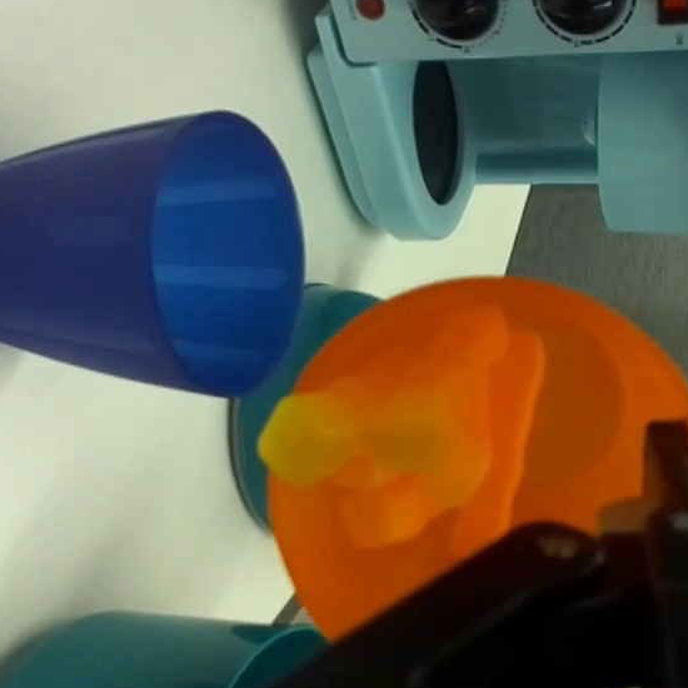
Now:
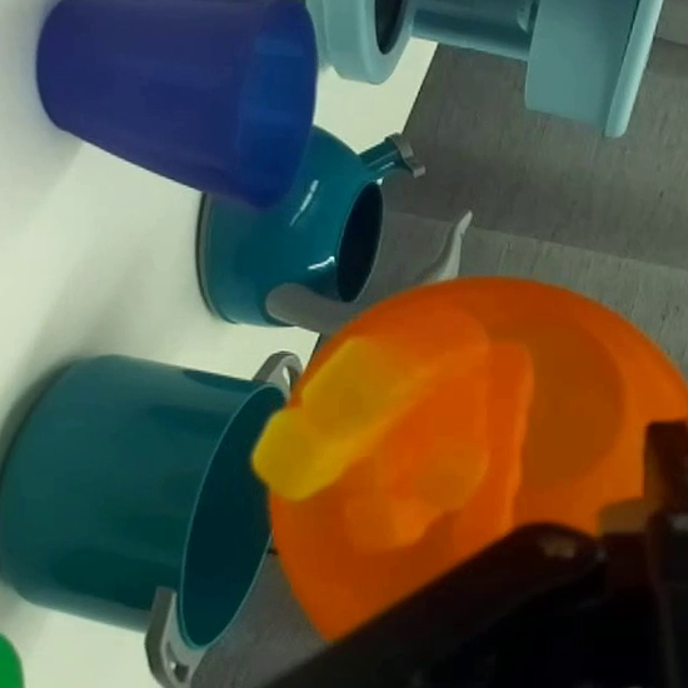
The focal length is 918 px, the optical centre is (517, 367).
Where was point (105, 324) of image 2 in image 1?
[99, 574]
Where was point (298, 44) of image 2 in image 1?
[265, 182]
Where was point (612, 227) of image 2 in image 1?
out of view
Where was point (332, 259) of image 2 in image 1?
hidden
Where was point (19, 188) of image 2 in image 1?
out of view
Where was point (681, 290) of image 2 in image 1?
out of view
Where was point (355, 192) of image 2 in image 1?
hidden
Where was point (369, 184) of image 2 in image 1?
hidden
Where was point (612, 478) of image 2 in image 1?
moved
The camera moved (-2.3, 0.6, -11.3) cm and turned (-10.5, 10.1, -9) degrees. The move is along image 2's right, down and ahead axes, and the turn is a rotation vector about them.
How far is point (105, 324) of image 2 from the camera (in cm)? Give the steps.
In image 1: (99, 574)
Lens distortion: small
Corrected for the turn = (99, 574) rotated by (10.5, -10.1, 9) degrees = (-122, 329)
Disparity in x = -122 - 105 = -227 px
Pixels from centre = -122 - 517 = -639 px
Depth = (focal length × move right - pixels from centre × move ahead) / disparity = (918 × (-2.3) - (-639) × (-11.3)) / (-227) = (-2111.4 - 7220.7) / (-227) = -9332.1 / (-227) = 41.1 cm
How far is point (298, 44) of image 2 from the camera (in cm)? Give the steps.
In image 1: (265, 182)
Lens distortion: small
Corrected for the turn = (265, 182) rotated by (10.5, -10.1, 9) degrees = (109, -78)
Disparity in x = 109 - 298 = -189 px
Pixels from centre = 109 - 517 = -408 px
Depth = (focal length × move right - pixels from centre × move ahead) / disparity = (918 × (-2.3) - (-408) × (-11.3)) / (-189) = (-2111.4 - 4610.4) / (-189) = -6721.8 / (-189) = 35.6 cm
